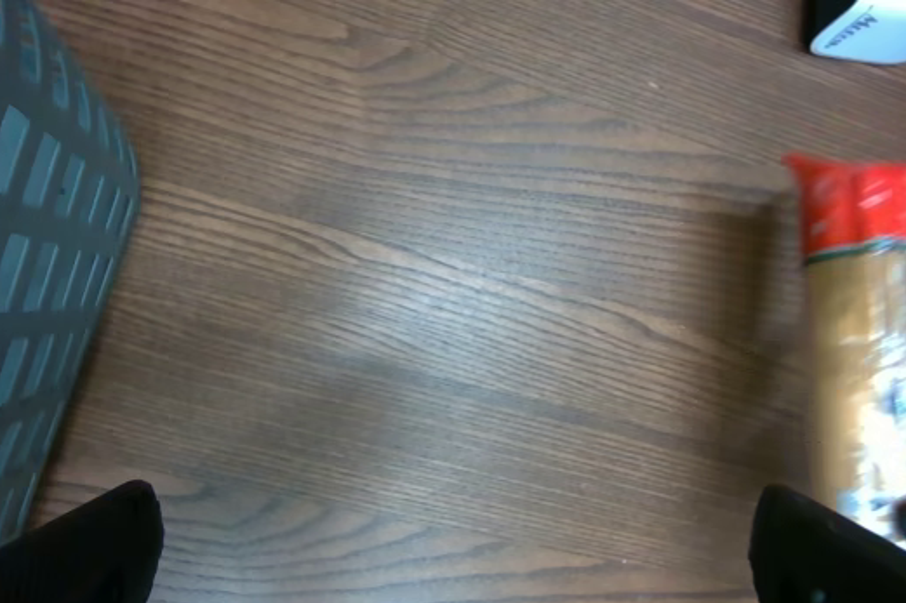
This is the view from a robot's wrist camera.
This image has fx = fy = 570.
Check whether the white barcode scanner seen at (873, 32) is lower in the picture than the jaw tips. no
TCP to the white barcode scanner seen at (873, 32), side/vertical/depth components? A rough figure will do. right 279 millimeters, up 77 millimeters, forward 342 millimeters
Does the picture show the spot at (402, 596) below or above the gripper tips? below
